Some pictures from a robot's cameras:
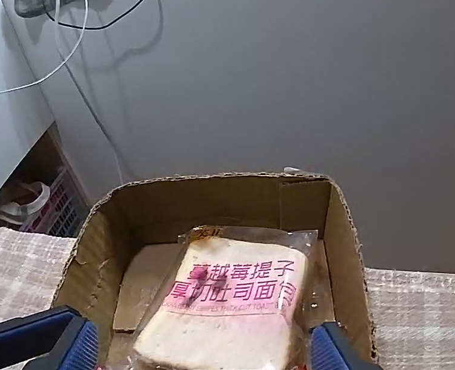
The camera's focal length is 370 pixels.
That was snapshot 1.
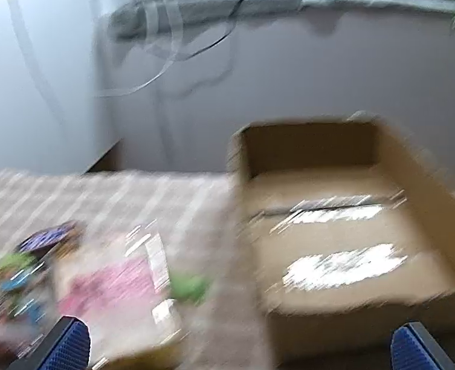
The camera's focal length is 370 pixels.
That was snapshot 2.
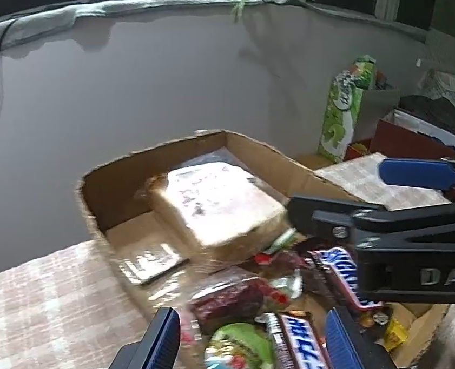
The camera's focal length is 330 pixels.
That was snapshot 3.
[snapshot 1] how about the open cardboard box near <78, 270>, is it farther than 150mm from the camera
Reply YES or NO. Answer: YES
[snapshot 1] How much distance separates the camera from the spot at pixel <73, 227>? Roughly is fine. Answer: 848mm
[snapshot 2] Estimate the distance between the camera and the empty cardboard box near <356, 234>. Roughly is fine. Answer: 313mm
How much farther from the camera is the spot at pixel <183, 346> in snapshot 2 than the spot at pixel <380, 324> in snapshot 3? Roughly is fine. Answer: 59mm
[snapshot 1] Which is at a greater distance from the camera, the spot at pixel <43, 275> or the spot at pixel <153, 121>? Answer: The spot at pixel <153, 121>
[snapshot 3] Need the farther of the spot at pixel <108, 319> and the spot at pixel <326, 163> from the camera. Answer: The spot at pixel <326, 163>
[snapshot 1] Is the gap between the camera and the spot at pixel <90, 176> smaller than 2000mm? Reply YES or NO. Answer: YES
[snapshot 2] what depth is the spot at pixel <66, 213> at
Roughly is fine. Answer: 395mm
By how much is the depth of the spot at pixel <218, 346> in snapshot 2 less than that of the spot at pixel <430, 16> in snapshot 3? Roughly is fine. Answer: 1348mm
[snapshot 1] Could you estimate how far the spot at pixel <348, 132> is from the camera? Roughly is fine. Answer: 607mm
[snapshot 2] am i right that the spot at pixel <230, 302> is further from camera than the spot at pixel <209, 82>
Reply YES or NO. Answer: NO
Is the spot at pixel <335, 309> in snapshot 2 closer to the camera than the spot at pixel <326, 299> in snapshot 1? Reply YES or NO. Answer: YES
